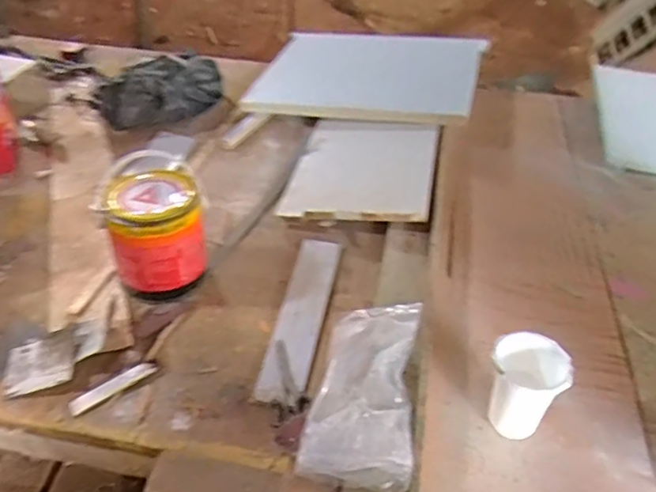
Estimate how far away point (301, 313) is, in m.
0.946
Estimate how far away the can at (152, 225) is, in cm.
96.8
